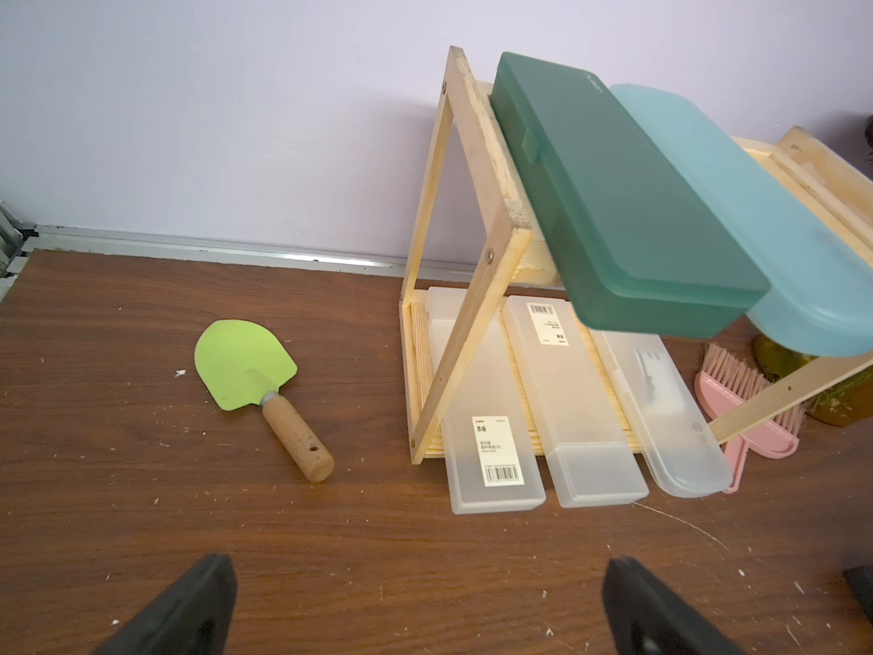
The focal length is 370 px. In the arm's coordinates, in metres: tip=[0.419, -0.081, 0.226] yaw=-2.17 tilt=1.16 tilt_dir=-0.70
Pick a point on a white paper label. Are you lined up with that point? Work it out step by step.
White paper label: pixel (499, 460)
Spot straight below the gripper: (359, 627)
Error right in the picture ~ 0.095 m
Error up in the picture ~ 0.097 m
Picture right, in the arm's axes = (cos(yaw), sin(yaw)) = (cos(-2.17), sin(-2.17)) = (-0.564, -0.826)
Picture up, in the arm's axes = (-sin(yaw), cos(yaw)) = (0.826, -0.564)
Move = error right * picture right + error up * picture up = 0.095 * (-0.564, -0.826) + 0.097 * (0.826, -0.564) = (0.027, -0.133) m
Target = tip + move = (0.419, -0.081) + (0.027, -0.133) = (0.446, -0.214) m
Length of the move = sqrt(0.027**2 + (-0.133)**2) = 0.136 m
Lined up (within 0.02 m)? 0.136 >= 0.02, so no
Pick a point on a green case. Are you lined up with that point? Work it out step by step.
Green case: pixel (656, 269)
Spot straight below the gripper: (359, 627)
Error right in the picture ~ 0.077 m
Error up in the picture ~ 0.082 m
Picture right, in the arm's axes = (cos(yaw), sin(yaw)) = (cos(-2.17), sin(-2.17)) = (-0.564, -0.826)
Picture up, in the arm's axes = (-sin(yaw), cos(yaw)) = (0.826, -0.564)
Move = error right * picture right + error up * picture up = 0.077 * (-0.564, -0.826) + 0.082 * (0.826, -0.564) = (0.024, -0.110) m
Target = tip + move = (0.419, -0.081) + (0.024, -0.110) = (0.443, -0.191) m
Length of the move = sqrt(0.024**2 + (-0.110)**2) = 0.113 m
Lined up (within 0.02 m)? 0.113 >= 0.02, so no
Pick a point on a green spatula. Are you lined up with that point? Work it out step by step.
Green spatula: pixel (244, 364)
Spot straight below the gripper: (359, 627)
Error right in the picture ~ -0.126 m
Error up in the picture ~ 0.185 m
Picture right, in the arm's axes = (cos(yaw), sin(yaw)) = (cos(-2.17), sin(-2.17)) = (-0.564, -0.826)
Picture up, in the arm's axes = (-sin(yaw), cos(yaw)) = (0.826, -0.564)
Move = error right * picture right + error up * picture up = -0.126 * (-0.564, -0.826) + 0.185 * (0.826, -0.564) = (0.224, 0.000) m
Target = tip + move = (0.419, -0.081) + (0.224, 0.000) = (0.643, -0.081) m
Length of the move = sqrt(0.224**2 + 0.000**2) = 0.224 m
Lined up (within 0.02 m)? 0.224 >= 0.02, so no
